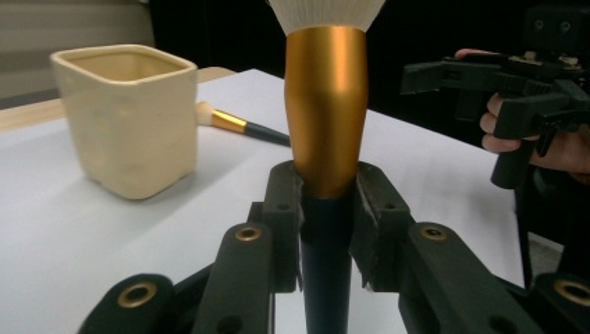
Query: What's the camera depth reading for the gold ferrule located at x=326, y=118? (Unit: m)
Result: 0.073 m
Query: What's the camera depth reading for pixel x=567, y=73? (Unit: m)
Result: 0.212 m
Query: What's the camera depth reading for pixel x=24, y=128? (Unit: m)
Result: 0.319 m
Query: What's the camera depth reading for pixel x=2, y=125? (Unit: m)
Result: 0.351 m
Query: What's the camera depth reading for pixel x=164, y=61? (Unit: m)
Result: 0.269 m
Query: What's the camera depth reading for pixel x=48, y=75? (Unit: m)
Result: 1.267 m
Query: Depth estimate for pixel x=240, y=201, please. (Unit: m)
Result: 0.288 m
Query: From where this photo was taken, how far away is pixel x=320, y=149? (Unit: m)
Result: 0.076 m
